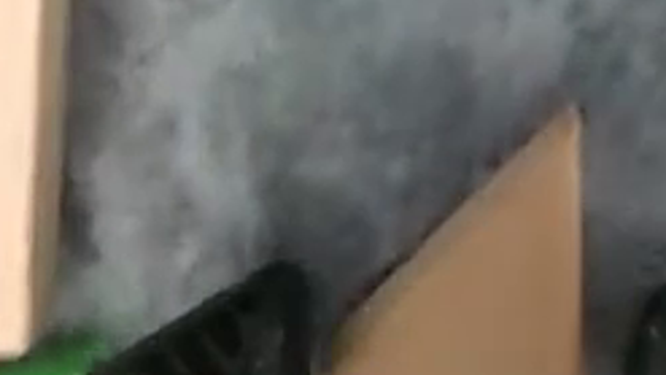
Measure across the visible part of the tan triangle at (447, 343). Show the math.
Actual size ~ 2.2 cm
Edge pixels: (346, 343), (581, 343)
Size in pixels = 581 - 346 = 235 px
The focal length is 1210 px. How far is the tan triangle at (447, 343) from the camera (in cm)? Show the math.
Distance = focal length * actual size / size in pixels = 1210 * 2.2 / 235 = 11.3 cm
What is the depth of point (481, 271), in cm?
11.0
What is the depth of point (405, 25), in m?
0.109
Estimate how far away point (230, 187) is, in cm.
11.4
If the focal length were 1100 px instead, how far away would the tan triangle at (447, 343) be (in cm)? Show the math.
Distance = focal length * actual size / size in pixels = 1100 * 2.2 / 235 = 10.3 cm
